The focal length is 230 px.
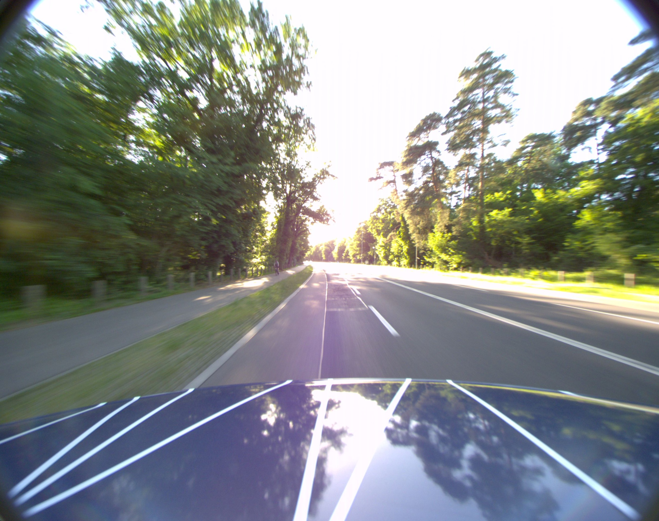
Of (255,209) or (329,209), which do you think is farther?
(329,209)

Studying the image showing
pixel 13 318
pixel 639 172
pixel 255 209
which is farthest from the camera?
pixel 639 172

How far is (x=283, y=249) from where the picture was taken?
35965 mm

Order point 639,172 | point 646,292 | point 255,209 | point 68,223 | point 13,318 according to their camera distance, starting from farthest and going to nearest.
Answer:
1. point 639,172
2. point 255,209
3. point 646,292
4. point 68,223
5. point 13,318

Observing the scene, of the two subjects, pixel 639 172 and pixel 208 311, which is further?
pixel 639 172

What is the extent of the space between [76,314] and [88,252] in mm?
3111

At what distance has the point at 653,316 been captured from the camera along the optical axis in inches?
242

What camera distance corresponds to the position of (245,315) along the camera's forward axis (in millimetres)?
6961

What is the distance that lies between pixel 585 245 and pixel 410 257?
2301 cm

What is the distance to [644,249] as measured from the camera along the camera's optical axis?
16812 mm

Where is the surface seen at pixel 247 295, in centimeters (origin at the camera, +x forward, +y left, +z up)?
(1152, 416, -160)

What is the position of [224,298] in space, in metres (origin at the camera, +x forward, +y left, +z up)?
(10.32, 4.75, -1.57)

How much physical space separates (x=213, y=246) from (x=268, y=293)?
6.74 meters

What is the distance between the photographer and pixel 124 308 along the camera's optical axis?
314 inches

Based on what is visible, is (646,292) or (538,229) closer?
(646,292)

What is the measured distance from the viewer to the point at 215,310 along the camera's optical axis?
802 cm

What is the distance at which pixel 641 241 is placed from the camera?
1745 centimetres

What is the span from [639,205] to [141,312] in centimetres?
4177

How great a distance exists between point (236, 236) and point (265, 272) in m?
11.4

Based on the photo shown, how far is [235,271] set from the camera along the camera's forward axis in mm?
20773

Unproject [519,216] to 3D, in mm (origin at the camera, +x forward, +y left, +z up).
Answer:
(29715, -24166, 6023)

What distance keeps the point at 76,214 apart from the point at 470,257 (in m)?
30.8

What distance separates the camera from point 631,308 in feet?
23.2
